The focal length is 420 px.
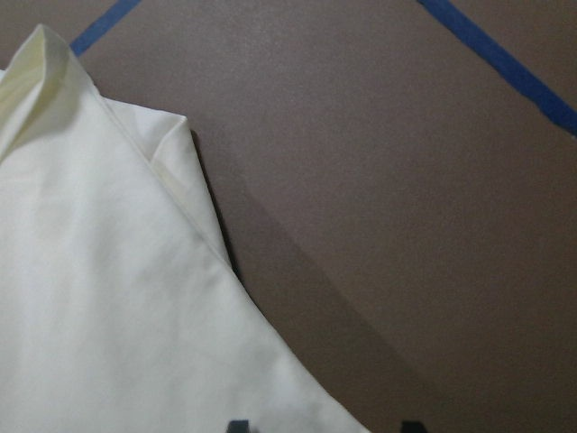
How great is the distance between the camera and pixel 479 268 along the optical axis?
0.169m

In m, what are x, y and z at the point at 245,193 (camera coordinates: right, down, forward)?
(-0.020, -0.010, 0.193)

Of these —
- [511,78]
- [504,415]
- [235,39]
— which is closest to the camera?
[504,415]

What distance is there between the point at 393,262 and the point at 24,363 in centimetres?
17.7

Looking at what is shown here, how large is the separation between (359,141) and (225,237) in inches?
2.94

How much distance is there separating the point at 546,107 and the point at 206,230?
0.510 feet

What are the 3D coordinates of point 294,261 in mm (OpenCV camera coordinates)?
(2, 20, 183)

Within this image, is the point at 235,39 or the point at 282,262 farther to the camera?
the point at 235,39

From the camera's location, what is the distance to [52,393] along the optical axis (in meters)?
0.191

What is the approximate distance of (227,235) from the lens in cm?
19.1

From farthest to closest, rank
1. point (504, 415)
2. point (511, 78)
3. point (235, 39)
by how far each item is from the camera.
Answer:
point (235, 39)
point (511, 78)
point (504, 415)

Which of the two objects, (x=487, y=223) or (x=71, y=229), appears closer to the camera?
(x=487, y=223)

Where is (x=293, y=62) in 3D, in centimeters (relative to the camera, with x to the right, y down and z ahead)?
(0.2, -7.3, 20.0)

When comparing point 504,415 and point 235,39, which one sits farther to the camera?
point 235,39

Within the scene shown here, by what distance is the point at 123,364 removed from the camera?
0.604ft

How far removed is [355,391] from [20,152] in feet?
0.645

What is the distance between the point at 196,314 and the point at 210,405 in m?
0.038

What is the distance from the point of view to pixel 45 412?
19.0cm

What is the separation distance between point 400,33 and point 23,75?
7.42 inches

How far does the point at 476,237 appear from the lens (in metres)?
0.171

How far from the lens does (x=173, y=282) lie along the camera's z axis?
18.6 cm

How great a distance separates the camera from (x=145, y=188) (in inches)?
7.63

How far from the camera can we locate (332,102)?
193 mm
